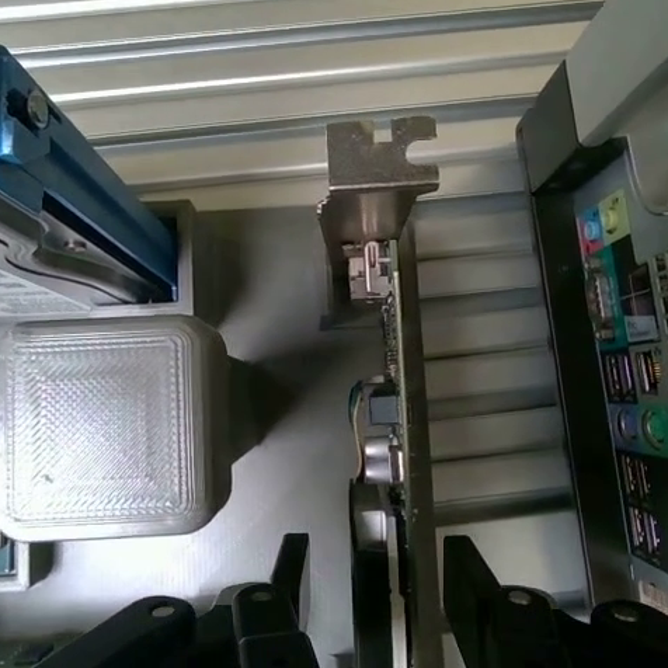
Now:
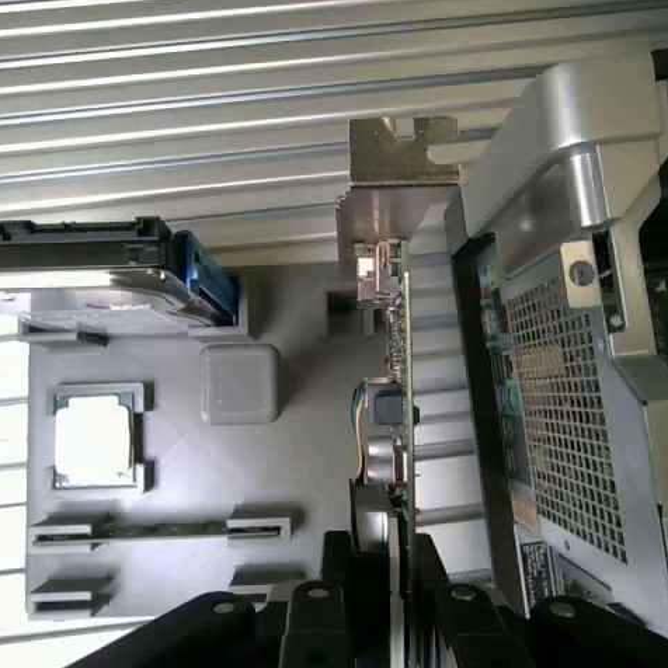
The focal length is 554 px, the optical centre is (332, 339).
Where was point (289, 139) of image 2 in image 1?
[272, 19]
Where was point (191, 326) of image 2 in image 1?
[96, 303]
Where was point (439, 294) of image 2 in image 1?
[513, 255]
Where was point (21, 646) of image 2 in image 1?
out of view
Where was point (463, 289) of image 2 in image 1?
[550, 248]
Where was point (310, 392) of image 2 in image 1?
[306, 413]
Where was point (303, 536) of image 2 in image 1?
hidden
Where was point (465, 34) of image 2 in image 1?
out of view
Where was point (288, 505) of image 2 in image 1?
hidden
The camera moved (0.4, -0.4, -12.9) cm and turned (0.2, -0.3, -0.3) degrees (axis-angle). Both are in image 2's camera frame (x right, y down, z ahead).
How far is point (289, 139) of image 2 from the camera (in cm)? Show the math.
Same point in image 1: (272, 19)
Lens distortion: small
Corrected for the turn = (272, 19) rotated by (-0.2, 0.3, 0.3) degrees = (277, 21)
Parallax in y = 21 - 139 = -118 px
Pixels from centre = 21 - 339 = -318 px
Depth = (focal length * move down - pixels from centre * move ahead) / parallax = (554 * (-0.4) - (-318) * (-12.9)) / (-118) = (-221.6 - 4102.2) / (-118) = -4323.8 / (-118) = 36.6 cm
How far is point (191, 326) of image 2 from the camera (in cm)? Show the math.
Same point in image 1: (96, 303)
Lens distortion: small
Corrected for the turn = (96, 303) rotated by (-0.2, 0.3, 0.3) degrees = (100, 304)
Parallax in x = 100 - 191 = -91 px
Pixels from centre = 100 - 332 = -232 px
Depth = (focal length * move right - pixels from centre * move ahead) / parallax = (554 * 0.4 - (-232) * (-12.9)) / (-91) = (221.6 - 2992.8) / (-91) = -2771.2 / (-91) = 30.5 cm
